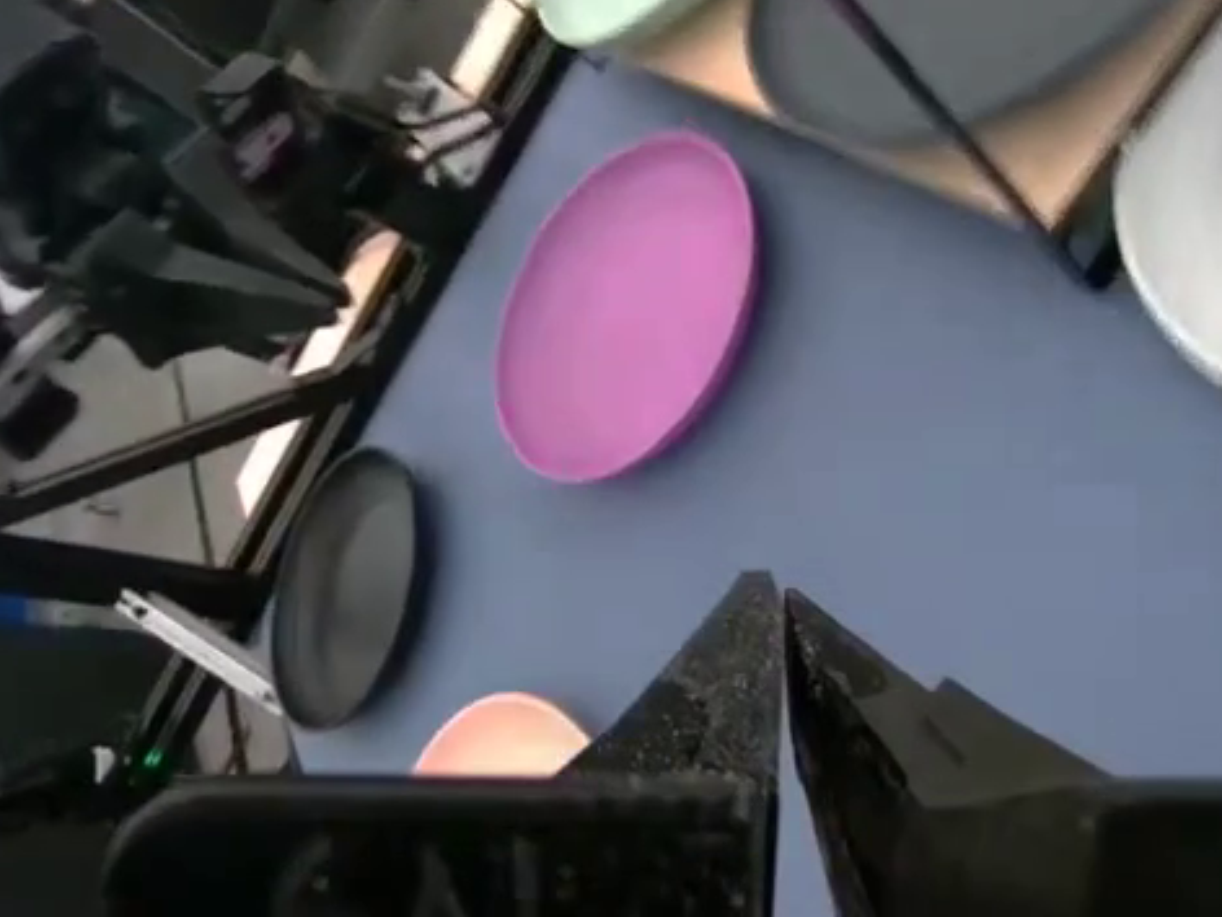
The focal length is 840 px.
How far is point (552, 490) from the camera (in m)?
0.470
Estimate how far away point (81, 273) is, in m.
0.282
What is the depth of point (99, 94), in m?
0.297
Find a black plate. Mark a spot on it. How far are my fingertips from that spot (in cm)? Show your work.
Where the fingertips would meet: pixel (767, 603), depth ≈ 10.9 cm
Black plate: pixel (355, 555), depth ≈ 60.5 cm
Forward = object depth - fingertip depth = 60.5 - 10.9 = 49.6 cm
Right of the fingertips ≈ -24.9 cm
Down from the fingertips ≈ 5.0 cm
Distance = √(forward² + right² + down²) = √(49.6² + (-24.9)² + 5.0²) = 55.7 cm
